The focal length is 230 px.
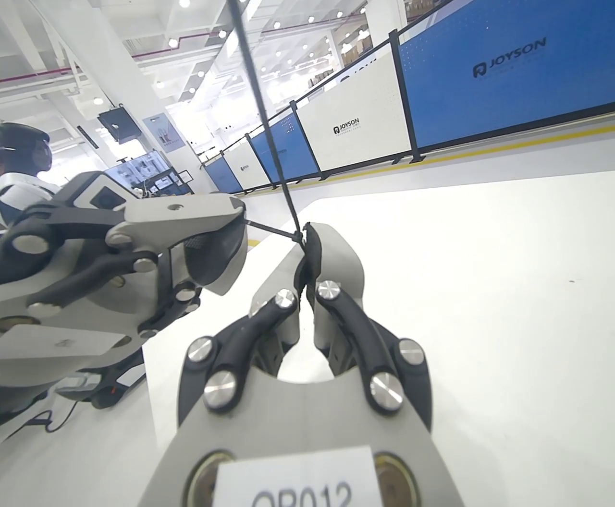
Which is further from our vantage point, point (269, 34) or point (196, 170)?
point (269, 34)

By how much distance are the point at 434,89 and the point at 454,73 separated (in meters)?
0.164

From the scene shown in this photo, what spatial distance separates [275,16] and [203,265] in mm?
6525

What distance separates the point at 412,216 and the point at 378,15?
18.597 ft

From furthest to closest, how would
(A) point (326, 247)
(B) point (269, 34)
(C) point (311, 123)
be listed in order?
1. (B) point (269, 34)
2. (C) point (311, 123)
3. (A) point (326, 247)

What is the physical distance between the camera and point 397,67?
1926 millimetres

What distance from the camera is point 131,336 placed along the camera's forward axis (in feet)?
0.373

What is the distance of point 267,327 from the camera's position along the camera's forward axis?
0.075 m

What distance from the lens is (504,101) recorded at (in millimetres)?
1662

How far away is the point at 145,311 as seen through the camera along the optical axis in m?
0.111

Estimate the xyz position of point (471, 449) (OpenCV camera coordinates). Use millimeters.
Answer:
(109, 140, 146)

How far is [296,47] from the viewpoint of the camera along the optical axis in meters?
4.938

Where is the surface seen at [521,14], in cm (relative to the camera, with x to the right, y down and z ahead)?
(133.4, -145.8, 135.5)

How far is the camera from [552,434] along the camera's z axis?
0.136 m

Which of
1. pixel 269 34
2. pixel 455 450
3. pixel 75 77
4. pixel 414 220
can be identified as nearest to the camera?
pixel 455 450

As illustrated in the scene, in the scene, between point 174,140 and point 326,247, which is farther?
point 174,140

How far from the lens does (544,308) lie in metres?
0.195

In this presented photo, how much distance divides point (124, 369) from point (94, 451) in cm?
41.8

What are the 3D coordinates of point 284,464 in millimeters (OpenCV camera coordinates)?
(-6, 48, 47)

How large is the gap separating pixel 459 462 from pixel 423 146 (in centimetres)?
259.0

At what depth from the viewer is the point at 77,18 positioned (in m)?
2.528

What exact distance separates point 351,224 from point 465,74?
210.0cm
